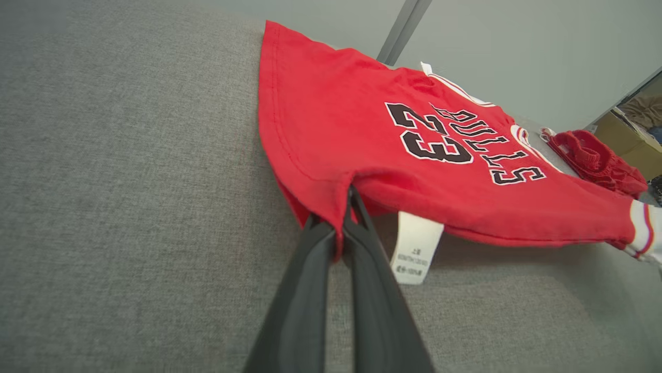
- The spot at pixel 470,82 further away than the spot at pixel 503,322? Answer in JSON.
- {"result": true}
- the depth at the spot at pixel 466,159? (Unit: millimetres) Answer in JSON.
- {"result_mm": 244}
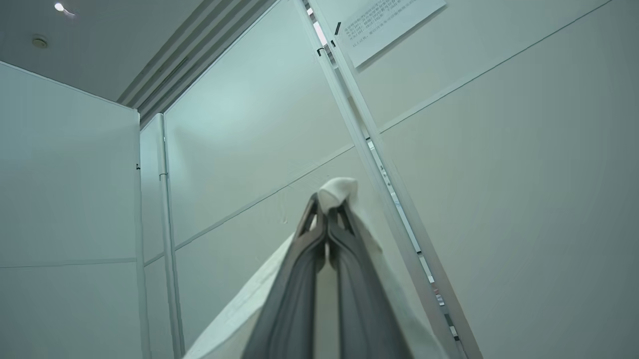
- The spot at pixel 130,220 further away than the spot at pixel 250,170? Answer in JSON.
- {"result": true}
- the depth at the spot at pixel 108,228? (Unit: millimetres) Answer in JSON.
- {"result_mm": 824}
